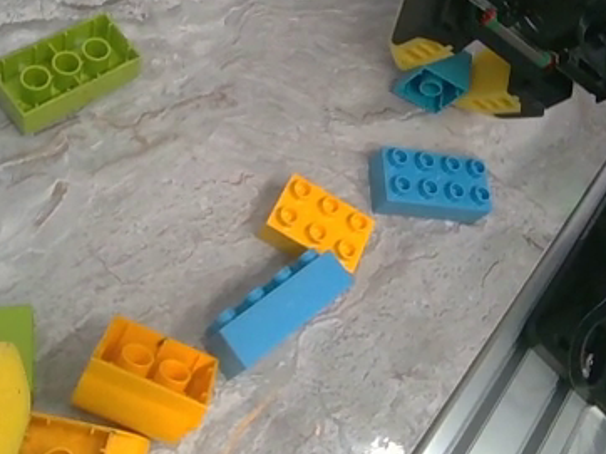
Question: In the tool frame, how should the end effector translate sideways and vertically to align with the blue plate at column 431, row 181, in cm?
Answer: To center the blue plate at column 431, row 181 on the tool axis, the gripper moves 5.7 cm to the right and 10.3 cm down.

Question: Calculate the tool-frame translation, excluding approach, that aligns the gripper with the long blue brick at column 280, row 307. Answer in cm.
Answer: Aligning the claw with the long blue brick at column 280, row 307 in gripper coordinates takes 1.8 cm to the left and 11.5 cm down.

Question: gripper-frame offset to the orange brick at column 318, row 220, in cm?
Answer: In the end effector's own frame, reaching the orange brick at column 318, row 220 takes a move of 0.2 cm to the left, 10.3 cm down and 20.0 cm forward.

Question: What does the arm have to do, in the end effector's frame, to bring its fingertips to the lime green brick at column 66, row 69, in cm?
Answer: Move the gripper 12.5 cm to the left, 3.7 cm down and 23.0 cm forward.

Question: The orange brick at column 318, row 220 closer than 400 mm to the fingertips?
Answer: yes

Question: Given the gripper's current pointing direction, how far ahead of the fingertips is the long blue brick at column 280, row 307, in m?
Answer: 0.151 m more.

